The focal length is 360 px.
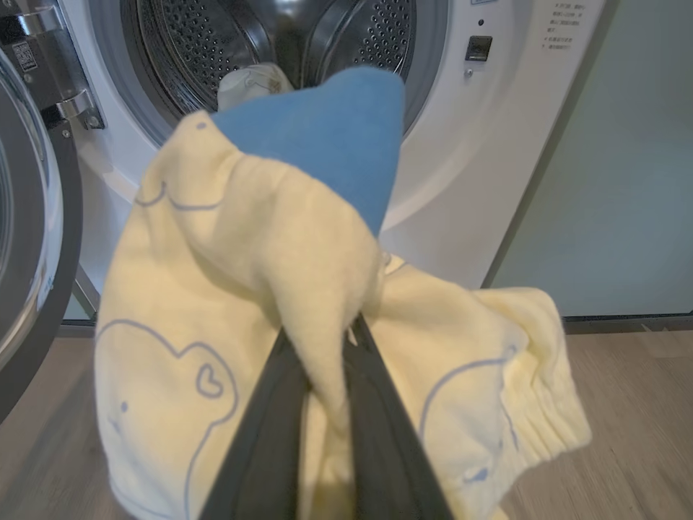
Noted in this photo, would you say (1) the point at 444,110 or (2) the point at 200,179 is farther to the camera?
(1) the point at 444,110

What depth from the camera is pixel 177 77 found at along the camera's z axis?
0.422 metres

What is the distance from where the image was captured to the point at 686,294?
0.614 m

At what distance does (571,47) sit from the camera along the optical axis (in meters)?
0.329

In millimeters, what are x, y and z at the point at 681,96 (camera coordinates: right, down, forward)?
(356, -174, 368)

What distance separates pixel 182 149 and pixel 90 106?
36.2cm

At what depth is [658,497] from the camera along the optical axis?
0.502 m

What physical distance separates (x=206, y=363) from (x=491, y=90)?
39.0 cm

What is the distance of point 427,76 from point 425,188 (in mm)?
131

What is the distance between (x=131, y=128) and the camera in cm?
37.3

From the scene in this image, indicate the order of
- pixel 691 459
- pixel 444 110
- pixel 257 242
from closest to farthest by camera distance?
1. pixel 257 242
2. pixel 444 110
3. pixel 691 459

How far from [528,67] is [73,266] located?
505 millimetres

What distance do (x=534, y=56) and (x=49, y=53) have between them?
45.3 centimetres

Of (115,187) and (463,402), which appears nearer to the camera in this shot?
(463,402)

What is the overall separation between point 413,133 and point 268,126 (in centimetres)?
33.7

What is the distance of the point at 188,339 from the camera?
93mm

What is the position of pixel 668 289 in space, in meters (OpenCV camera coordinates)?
(0.541, 0.049, 0.598)

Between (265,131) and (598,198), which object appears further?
(598,198)

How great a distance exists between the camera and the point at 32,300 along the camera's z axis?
0.779 ft

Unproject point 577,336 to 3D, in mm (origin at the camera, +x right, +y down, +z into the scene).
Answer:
(457, 151, 712)

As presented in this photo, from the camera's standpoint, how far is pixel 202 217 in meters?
0.091

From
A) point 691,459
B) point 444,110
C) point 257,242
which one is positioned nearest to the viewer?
point 257,242

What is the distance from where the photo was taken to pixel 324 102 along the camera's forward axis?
3.79 inches
